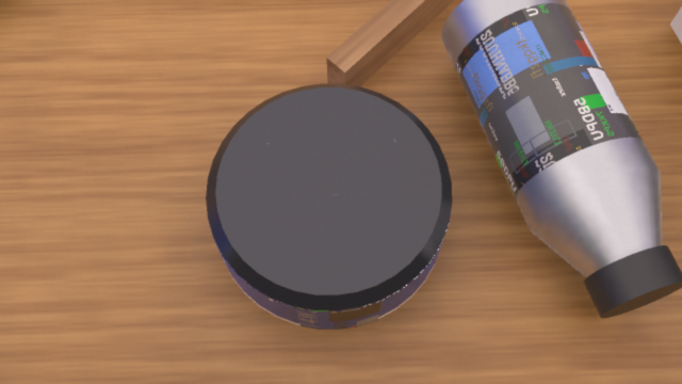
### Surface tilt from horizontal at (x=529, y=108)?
36°

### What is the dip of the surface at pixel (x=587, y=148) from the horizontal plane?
11°

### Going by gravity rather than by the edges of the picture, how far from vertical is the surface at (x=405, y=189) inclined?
90°

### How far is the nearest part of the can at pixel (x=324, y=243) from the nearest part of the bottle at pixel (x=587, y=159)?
2.1 centimeters

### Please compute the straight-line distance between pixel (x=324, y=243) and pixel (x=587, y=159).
9.0 centimeters

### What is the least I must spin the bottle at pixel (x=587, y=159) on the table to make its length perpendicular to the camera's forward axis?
71°

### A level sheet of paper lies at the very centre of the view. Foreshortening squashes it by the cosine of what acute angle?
23°

